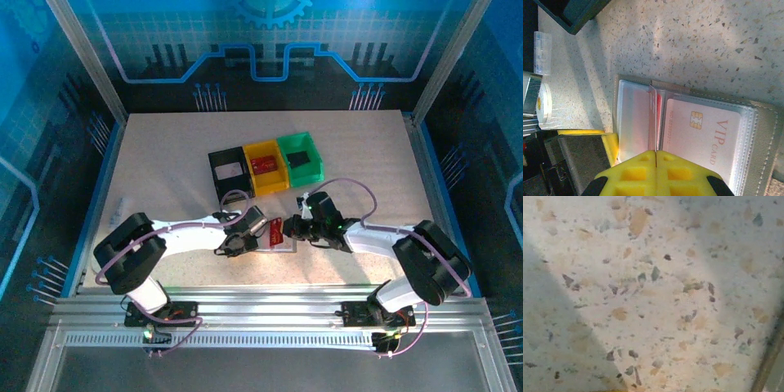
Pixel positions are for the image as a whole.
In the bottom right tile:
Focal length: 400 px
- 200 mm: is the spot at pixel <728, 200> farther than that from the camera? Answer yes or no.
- No
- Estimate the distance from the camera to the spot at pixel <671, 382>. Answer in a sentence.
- The camera is separated from the spot at pixel <671, 382> by 90 mm.
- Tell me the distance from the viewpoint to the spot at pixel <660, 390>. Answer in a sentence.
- Measured from the camera, the spot at pixel <660, 390> is 91 mm away.
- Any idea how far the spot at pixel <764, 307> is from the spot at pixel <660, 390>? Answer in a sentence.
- distance from the spot at pixel <764, 307> to the spot at pixel <660, 390> is roughly 30 mm
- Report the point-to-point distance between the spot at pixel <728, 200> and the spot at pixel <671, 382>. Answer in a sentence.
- The 3D distance between the spot at pixel <728, 200> and the spot at pixel <671, 382> comes to 42 mm.
